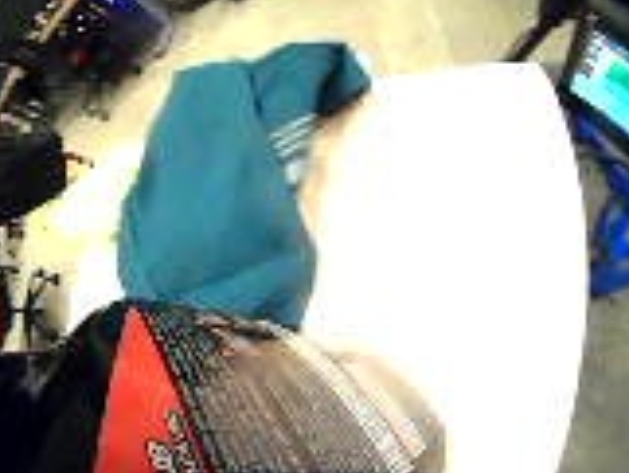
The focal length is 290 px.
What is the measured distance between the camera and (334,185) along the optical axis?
0.244 metres

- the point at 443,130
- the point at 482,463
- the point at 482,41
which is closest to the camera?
the point at 482,463

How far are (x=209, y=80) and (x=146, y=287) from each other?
7.90 inches

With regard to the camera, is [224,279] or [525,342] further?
[224,279]

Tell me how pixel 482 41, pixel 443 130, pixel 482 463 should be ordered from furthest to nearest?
pixel 482 41 → pixel 443 130 → pixel 482 463

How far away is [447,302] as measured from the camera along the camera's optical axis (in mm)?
192

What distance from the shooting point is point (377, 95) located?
0.811 feet

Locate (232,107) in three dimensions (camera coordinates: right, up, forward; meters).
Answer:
(-0.065, 0.106, 0.223)

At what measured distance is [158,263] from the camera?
23.5cm

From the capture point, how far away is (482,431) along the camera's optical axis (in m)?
0.160

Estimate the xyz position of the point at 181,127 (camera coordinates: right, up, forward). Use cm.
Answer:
(-11.8, 10.0, 24.0)

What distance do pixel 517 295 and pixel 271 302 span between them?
17.2cm

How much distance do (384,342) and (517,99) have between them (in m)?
0.215

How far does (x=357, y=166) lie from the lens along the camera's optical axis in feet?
0.787

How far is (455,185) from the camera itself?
20.7 cm

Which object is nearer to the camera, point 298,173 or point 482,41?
point 298,173

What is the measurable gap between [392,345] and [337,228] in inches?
3.85

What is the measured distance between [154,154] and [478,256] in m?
0.279

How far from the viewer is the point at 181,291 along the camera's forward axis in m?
0.244

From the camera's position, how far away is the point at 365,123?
0.805 ft

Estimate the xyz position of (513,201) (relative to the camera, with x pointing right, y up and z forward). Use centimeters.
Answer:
(14.1, 2.5, 18.7)

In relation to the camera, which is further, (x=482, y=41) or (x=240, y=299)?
(x=482, y=41)

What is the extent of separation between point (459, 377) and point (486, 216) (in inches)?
4.34
